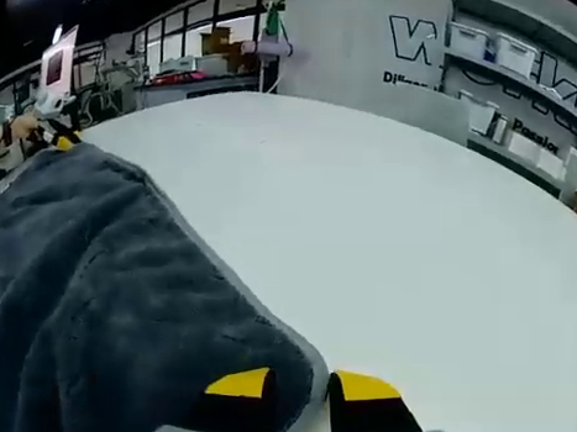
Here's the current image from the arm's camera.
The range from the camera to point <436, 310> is 0.16 meters.
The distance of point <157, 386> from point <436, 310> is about 0.19 meters.
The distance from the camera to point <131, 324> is 0.13 meters.
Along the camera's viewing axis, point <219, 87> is 2.28 meters out.
